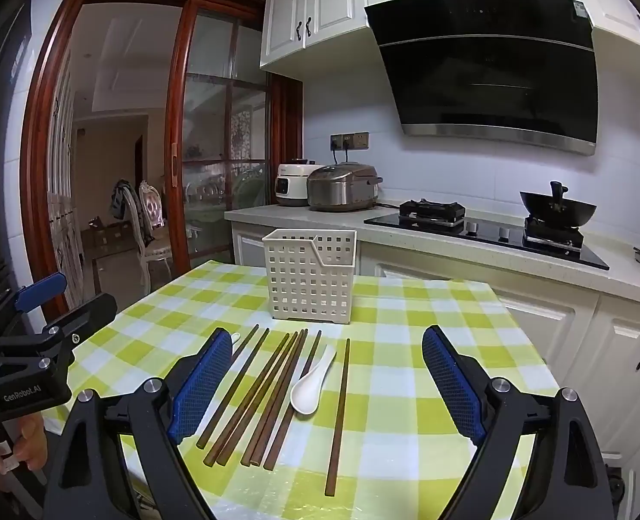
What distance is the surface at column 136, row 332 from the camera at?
392 mm
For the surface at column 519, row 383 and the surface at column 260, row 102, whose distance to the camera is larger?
the surface at column 260, row 102
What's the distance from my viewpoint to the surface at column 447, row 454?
188 mm
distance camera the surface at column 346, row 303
433 mm
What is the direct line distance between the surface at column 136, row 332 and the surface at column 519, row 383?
625 mm
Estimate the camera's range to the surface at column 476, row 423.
60 mm
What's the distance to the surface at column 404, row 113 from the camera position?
1011 mm
